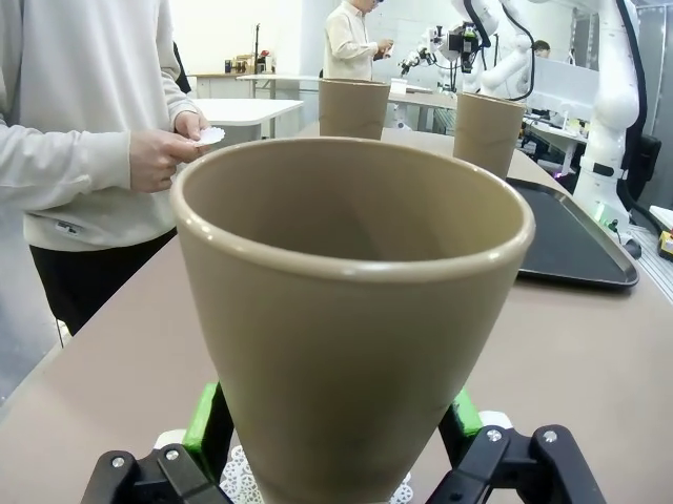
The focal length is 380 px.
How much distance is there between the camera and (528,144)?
2.194m

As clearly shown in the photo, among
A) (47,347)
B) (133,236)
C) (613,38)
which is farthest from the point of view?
(47,347)

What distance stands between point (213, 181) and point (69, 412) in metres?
0.187

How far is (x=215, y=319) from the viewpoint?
70 millimetres

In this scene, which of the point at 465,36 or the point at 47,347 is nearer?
the point at 465,36

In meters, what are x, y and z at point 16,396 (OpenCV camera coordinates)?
(-1.233, 0.537, 1.067)

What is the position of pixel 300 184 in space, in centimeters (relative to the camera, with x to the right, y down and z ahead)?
(-0.9, -2.4, 11.7)

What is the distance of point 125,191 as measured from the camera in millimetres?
480

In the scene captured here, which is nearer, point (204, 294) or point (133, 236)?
point (204, 294)

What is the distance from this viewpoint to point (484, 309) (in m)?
0.067

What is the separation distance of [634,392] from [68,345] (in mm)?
426

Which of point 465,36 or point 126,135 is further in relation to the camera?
point 465,36

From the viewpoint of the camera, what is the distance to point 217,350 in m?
0.077

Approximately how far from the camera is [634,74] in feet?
1.937

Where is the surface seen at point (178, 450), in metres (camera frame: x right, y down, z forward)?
(-0.041, 0.052, 0.089)

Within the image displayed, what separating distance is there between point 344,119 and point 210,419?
39.7 centimetres

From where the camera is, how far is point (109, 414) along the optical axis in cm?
18.4

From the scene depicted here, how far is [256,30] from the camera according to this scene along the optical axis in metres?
3.568

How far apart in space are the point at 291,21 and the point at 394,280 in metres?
4.268

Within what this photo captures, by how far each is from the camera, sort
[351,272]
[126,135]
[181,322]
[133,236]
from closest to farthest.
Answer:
[351,272]
[181,322]
[126,135]
[133,236]

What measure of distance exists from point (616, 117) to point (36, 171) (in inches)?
42.23

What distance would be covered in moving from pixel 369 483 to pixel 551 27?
4.715 m

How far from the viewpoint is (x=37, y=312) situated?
1.496m
